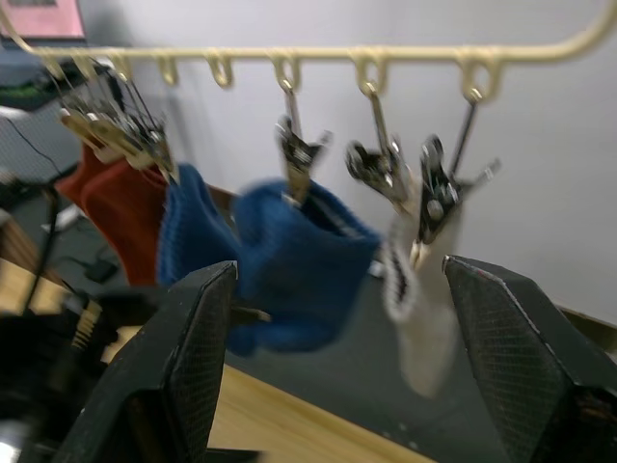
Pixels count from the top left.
Q: What distance is the spot at (189, 434) from the camera at, in centimetres? Reply in plain English.
A: The spot at (189, 434) sits 6.8 cm from the camera.
Q: What distance separates the spot at (59, 16) from the camera, in centimetres? Reply in plain English.
A: The camera is separated from the spot at (59, 16) by 106.2 cm.
Q: The spot at (548, 401) — depth, in centimetres? Reply in plain English.
A: The range from the camera to the spot at (548, 401) is 6.3 cm.
Q: The spot at (562, 365) closer than the spot at (219, 338)? Return a boolean.
A: true
Q: Tell me whether the spot at (208, 353) is closer to the camera than the spot at (119, 97). Return a boolean.
A: true
